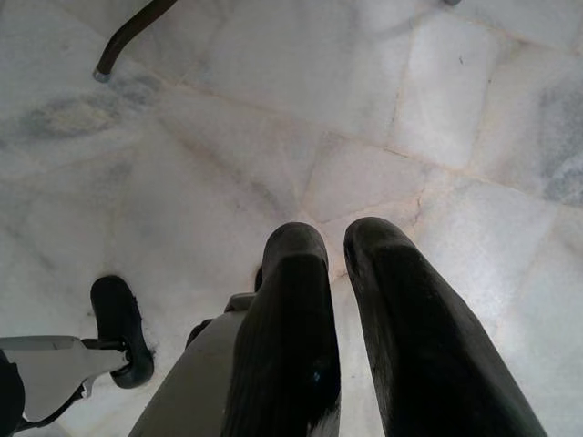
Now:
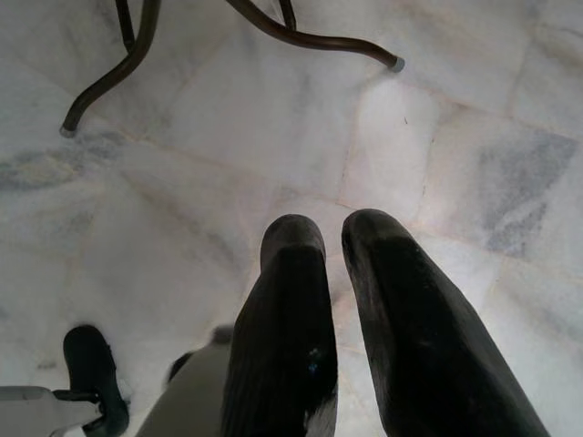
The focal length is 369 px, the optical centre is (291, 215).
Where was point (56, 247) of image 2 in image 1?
[97, 197]
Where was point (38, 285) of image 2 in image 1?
[81, 235]
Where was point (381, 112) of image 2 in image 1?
[434, 51]
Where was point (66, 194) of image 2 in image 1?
[103, 142]
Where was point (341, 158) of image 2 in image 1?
[390, 102]
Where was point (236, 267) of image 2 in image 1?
[281, 216]
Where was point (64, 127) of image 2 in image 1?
[98, 70]
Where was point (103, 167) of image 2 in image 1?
[140, 114]
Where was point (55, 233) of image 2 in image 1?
[94, 183]
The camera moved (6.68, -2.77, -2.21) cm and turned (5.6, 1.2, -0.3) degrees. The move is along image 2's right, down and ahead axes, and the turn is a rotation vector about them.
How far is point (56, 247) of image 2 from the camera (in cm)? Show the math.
In image 1: (97, 197)
Lens distortion: small
Corrected for the turn = (97, 197) rotated by (-5.6, -1.2, 0.3) degrees = (87, 232)
Parallax in x = 87 - 56 = 31 px
Pixels from centre = 87 - 291 = -204 px
Depth = (focal length * move right - pixels from centre * move ahead) / parallax = (369 * 6.68 - (-204) * (-2.21)) / 31 = (2464.92 - 450.84) / 31 = 2014.08 / 31 = 65.0 cm
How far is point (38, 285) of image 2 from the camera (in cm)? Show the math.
In image 1: (81, 235)
Lens distortion: small
Corrected for the turn = (81, 235) rotated by (-5.6, -1.2, 0.3) degrees = (68, 271)
Parallax in x = 68 - 38 = 30 px
Pixels from centre = 68 - 291 = -223 px
Depth = (focal length * move right - pixels from centre * move ahead) / parallax = (369 * 6.68 - (-223) * (-2.21)) / 30 = (2464.92 - 492.83) / 30 = 1972.09 / 30 = 65.7 cm
